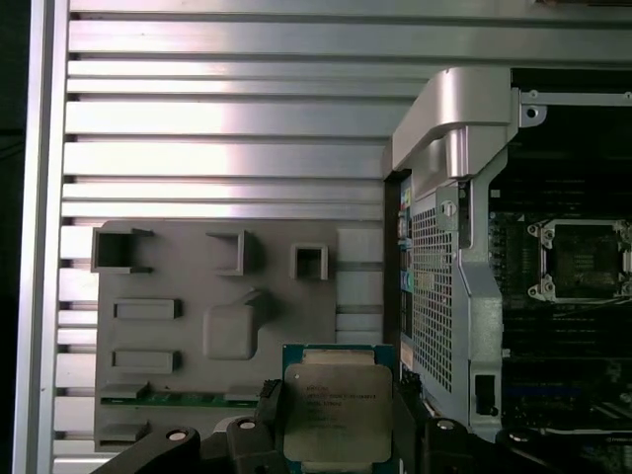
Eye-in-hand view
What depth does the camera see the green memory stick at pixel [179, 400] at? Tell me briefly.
33.9 cm or so.
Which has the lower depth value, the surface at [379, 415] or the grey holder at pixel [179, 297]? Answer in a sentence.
I'd say the surface at [379, 415].
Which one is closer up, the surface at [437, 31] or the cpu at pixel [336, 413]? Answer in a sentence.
The cpu at pixel [336, 413] is closest.
